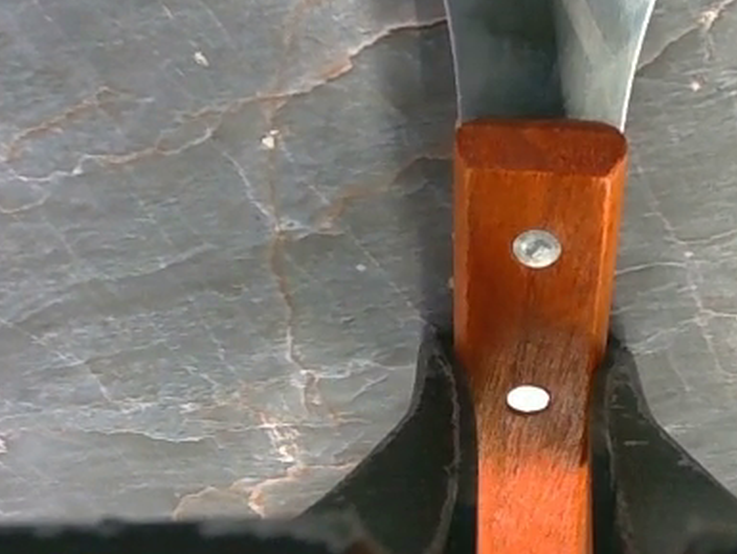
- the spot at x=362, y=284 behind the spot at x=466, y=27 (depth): 1.5 inches.
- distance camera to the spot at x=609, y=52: 4.0 inches.
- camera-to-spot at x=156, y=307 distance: 6.0 inches.
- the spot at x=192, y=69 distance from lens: 4.7 inches.
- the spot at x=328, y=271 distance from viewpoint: 5.5 inches.
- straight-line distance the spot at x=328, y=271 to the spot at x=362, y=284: 0.2 inches.
